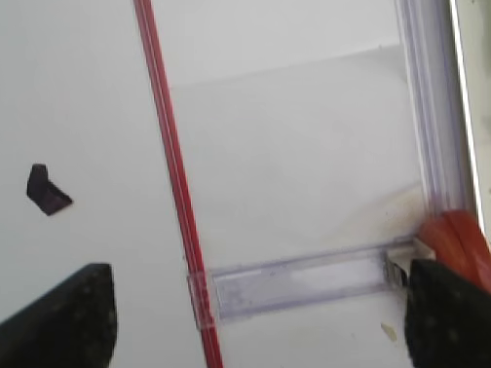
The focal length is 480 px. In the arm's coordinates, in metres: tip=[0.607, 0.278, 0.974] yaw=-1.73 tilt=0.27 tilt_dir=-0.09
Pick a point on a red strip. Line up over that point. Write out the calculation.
Red strip: pixel (208, 333)
Where the gripper would land: (263, 194)
Gap right in the picture ≈ -0.038 m
Gap up in the picture ≈ -0.096 m
Picture right, in the arm's axes = (cos(yaw), sin(yaw)) = (cos(-1.73), sin(-1.73)) = (-0.159, -0.987)
Picture up, in the arm's axes = (-sin(yaw), cos(yaw)) = (0.987, -0.159)
Move = gap right × picture right + gap up × picture up = -0.038 × (-0.159, -0.987) + (-0.096) × (0.987, -0.159) = (-0.089, 0.053) m
New position = tip + move = (0.607, 0.278) + (-0.089, 0.053) = (0.518, 0.331) m
Length of the move = √((-0.089)² + 0.053²) = 0.104 m
Lined up to begin with (within 0.02 m)? 0.104 ≥ 0.02, so no
